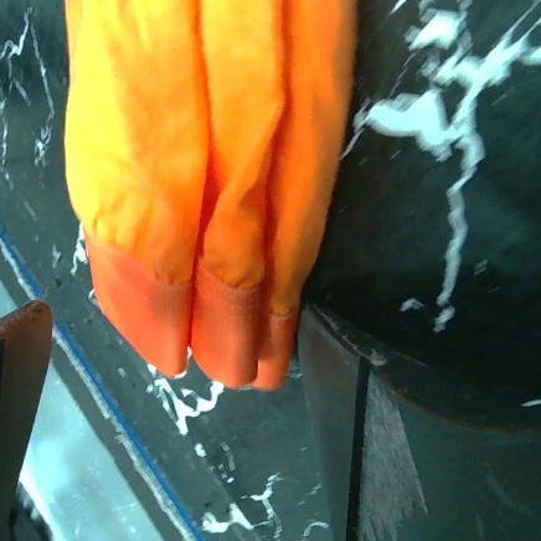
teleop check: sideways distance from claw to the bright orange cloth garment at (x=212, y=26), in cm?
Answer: About 1.1 centimetres right, I think.
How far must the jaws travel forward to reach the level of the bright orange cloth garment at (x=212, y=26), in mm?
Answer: I'd say 22 millimetres.
